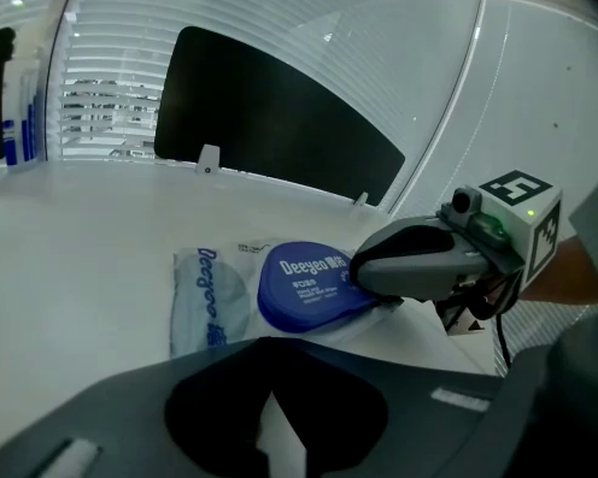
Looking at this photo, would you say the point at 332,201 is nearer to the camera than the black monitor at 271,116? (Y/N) N.
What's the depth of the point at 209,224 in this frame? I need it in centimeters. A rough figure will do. 19 cm.
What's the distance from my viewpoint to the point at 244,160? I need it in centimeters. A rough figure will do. 36 cm.
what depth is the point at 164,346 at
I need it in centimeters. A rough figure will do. 8 cm.
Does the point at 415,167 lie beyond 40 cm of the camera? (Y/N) Y.
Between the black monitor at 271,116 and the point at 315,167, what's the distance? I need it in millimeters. 182 mm.
